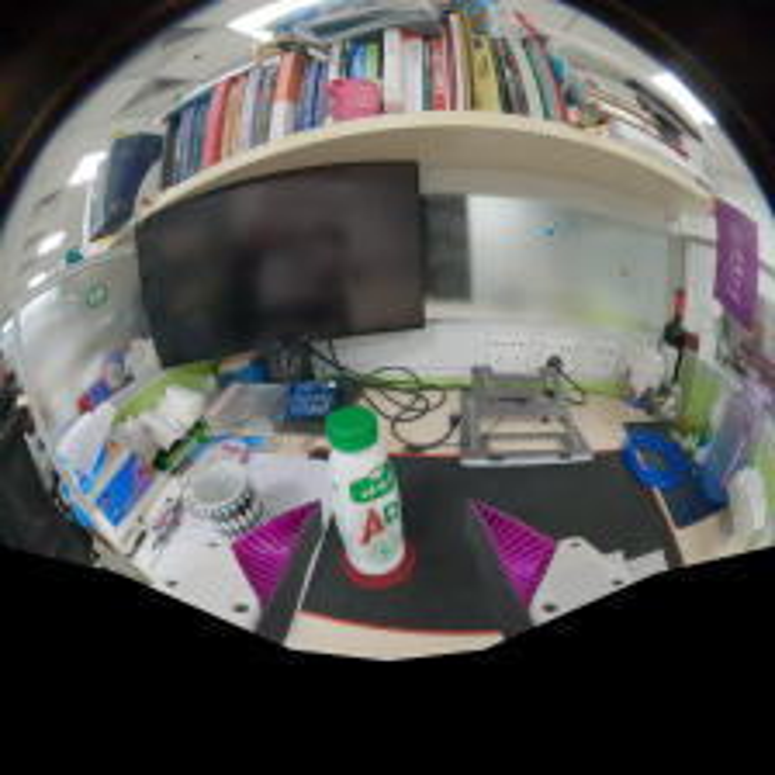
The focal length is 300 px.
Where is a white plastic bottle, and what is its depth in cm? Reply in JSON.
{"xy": [365, 489], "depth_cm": 22.7}
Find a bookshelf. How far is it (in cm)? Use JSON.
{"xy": [451, 140], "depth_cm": 30.5}
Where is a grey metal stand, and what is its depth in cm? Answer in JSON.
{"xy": [482, 406], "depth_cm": 51.8}
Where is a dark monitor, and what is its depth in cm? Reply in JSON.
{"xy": [316, 254], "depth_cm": 48.1}
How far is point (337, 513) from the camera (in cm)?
25.1
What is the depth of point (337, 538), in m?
0.348
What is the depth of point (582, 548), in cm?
7.8
